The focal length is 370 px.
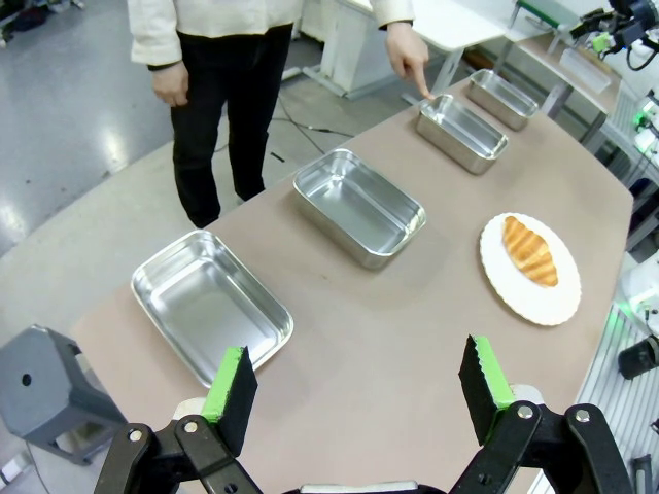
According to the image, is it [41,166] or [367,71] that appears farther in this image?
[367,71]

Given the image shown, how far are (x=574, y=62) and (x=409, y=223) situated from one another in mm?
1434

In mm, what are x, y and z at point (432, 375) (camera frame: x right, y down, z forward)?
(139, 164, 470)

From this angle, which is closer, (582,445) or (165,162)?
(582,445)

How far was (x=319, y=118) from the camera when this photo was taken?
81.77 inches

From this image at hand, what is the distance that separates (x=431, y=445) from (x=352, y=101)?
217.0cm

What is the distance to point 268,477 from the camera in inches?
14.58

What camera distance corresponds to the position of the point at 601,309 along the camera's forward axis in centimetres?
58.5

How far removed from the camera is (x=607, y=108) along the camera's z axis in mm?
1170

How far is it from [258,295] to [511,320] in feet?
1.27

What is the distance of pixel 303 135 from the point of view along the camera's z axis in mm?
1984

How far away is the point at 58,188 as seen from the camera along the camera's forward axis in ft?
5.01

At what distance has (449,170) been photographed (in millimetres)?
690

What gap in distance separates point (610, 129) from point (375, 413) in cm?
157.1

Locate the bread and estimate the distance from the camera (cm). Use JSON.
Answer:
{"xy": [530, 250], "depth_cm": 57.1}

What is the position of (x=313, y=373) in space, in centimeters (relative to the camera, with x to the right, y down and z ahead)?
(-2.0, 14.9, 44.7)

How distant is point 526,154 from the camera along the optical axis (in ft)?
2.56

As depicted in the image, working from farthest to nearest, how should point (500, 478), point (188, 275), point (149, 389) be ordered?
1. point (188, 275)
2. point (149, 389)
3. point (500, 478)
